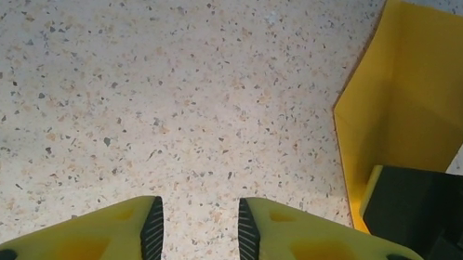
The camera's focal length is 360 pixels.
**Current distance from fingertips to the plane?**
~21.2cm.

